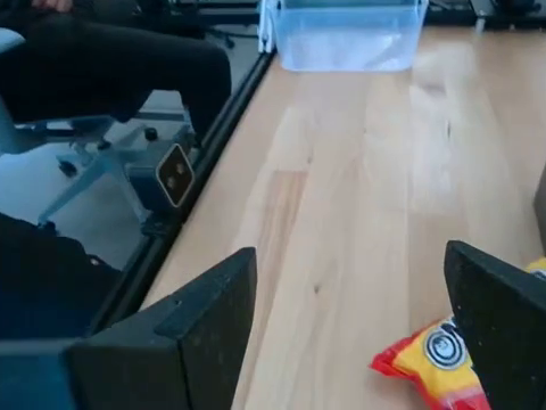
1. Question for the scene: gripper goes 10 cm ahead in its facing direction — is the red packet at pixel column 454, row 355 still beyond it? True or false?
false
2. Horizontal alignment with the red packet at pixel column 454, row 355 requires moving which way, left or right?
Right, judging by the image.
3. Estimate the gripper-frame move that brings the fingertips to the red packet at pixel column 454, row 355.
The gripper should go 6.7 cm right, 8.9 cm down and 6.0 cm forward.
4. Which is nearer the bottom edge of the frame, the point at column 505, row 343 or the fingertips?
The point at column 505, row 343 is nearer the bottom of the frame than the fingertips.
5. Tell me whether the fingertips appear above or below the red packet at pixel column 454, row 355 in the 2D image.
In the 2D image, the fingertips are above the red packet at pixel column 454, row 355.
